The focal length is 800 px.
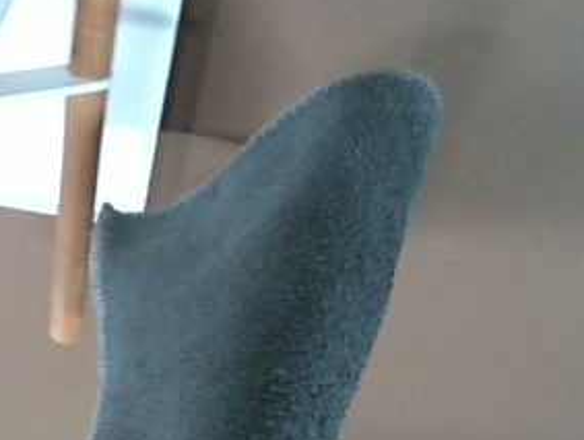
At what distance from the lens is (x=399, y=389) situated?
491 millimetres

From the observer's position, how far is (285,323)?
184 millimetres

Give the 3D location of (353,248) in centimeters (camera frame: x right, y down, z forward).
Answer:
(1.5, 0.7, 20.4)

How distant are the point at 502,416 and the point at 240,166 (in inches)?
12.98

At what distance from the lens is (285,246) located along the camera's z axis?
202mm

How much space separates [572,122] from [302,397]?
27.1cm

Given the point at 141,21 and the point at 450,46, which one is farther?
the point at 450,46

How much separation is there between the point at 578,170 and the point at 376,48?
0.121m

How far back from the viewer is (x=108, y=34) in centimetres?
25.6

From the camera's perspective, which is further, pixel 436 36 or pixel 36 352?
pixel 36 352

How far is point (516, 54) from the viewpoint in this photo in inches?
14.90

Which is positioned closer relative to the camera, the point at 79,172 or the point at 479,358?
the point at 79,172

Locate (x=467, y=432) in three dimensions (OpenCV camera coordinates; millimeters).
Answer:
(109, 134, 515)

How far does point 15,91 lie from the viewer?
241 mm

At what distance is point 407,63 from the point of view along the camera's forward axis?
37.7cm

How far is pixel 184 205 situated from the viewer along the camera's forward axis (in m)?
0.242

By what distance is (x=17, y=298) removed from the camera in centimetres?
43.5

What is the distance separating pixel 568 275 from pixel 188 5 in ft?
0.810

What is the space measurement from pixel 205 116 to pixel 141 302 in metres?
0.199

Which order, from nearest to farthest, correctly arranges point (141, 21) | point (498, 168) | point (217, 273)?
point (217, 273), point (141, 21), point (498, 168)

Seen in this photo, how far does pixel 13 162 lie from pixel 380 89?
0.211m

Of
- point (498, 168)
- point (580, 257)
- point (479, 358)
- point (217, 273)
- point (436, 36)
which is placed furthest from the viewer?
point (479, 358)

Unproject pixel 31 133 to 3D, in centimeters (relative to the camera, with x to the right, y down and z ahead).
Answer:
(-12.5, -4.2, 37.6)
